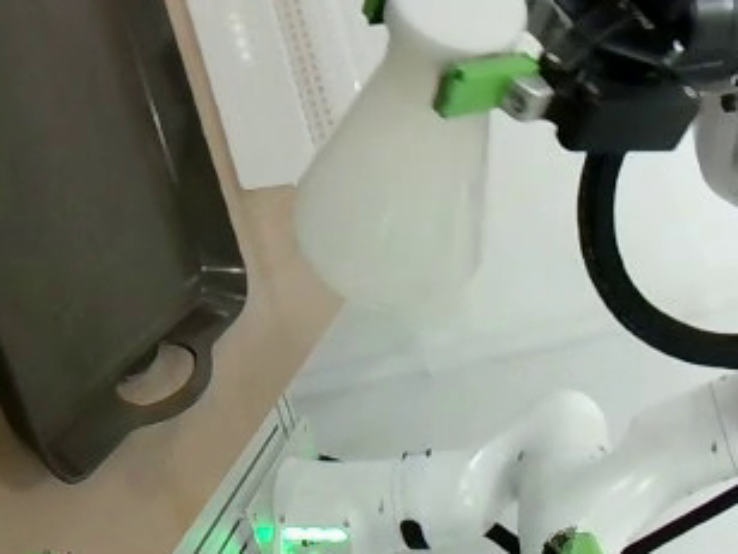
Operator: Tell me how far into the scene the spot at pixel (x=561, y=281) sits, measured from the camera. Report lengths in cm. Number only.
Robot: 176.9
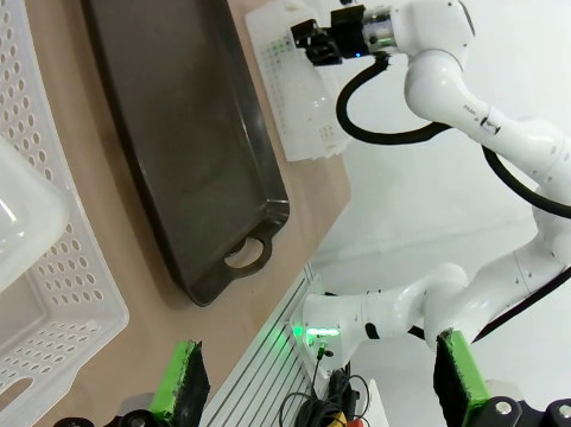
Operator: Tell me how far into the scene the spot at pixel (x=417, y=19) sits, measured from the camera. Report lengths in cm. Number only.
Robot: 61.7
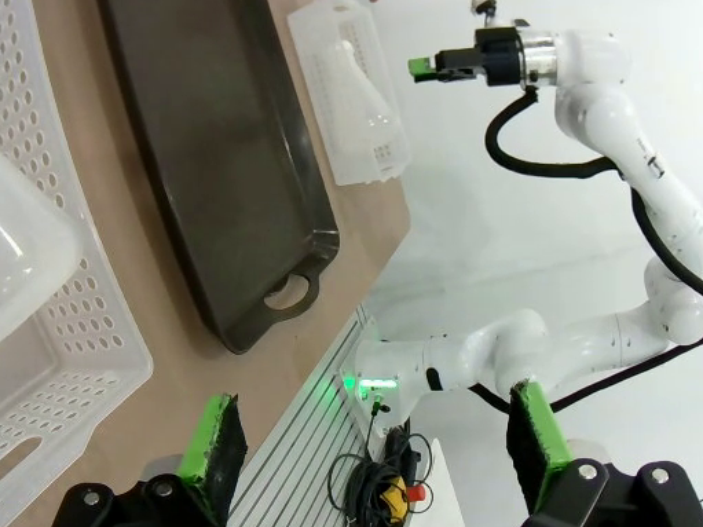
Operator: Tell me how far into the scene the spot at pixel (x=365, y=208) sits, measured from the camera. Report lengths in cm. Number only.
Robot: 84.1
